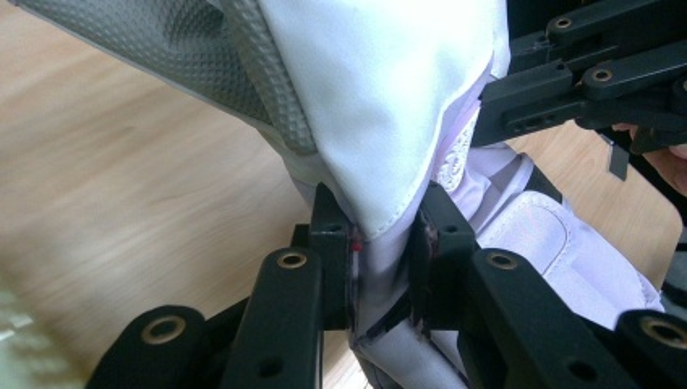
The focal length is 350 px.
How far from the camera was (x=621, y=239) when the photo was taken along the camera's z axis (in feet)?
1.138

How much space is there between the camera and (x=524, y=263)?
69 millimetres

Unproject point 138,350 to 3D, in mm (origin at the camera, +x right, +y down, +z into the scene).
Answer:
(-31, 24, 54)

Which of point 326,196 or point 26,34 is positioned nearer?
point 326,196

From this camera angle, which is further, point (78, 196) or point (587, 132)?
point (587, 132)

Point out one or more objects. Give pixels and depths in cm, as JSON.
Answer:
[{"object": "fabric", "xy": [381, 268], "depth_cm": 8.9}]

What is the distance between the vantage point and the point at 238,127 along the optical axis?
0.913ft

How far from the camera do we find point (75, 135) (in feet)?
0.790

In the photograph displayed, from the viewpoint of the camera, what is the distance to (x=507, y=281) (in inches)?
2.54

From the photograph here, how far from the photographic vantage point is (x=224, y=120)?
27.7cm

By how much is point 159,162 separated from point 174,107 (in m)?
0.048

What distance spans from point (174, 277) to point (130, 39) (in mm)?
184

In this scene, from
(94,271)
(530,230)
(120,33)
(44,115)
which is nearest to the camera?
(120,33)

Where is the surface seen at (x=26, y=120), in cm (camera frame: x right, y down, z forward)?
(-21.4, -5.0, 23.6)

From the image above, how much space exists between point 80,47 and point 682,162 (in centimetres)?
38.3

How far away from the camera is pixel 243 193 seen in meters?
0.258

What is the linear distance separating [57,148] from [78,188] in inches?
1.34

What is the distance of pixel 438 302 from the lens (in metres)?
0.078
